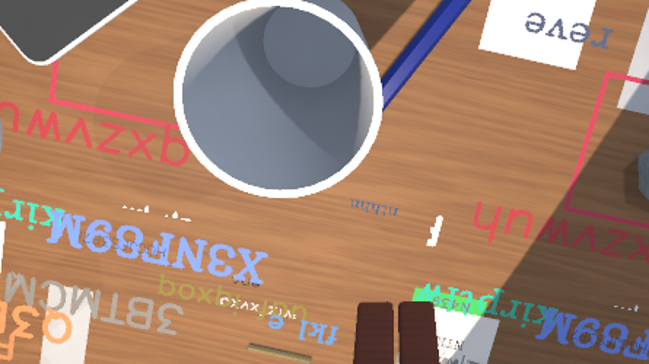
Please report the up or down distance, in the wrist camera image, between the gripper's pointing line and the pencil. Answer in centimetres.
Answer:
2.3 cm up in the tool frame.
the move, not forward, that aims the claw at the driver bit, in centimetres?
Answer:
Roughly 6.3 cm to the left and 16.2 cm down.
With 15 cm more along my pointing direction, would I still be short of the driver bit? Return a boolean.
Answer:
True
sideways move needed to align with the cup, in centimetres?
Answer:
Around 5.3 cm to the left.
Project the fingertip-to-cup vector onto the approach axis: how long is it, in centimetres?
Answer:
21.0 cm or so.
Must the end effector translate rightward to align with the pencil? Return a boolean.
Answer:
True
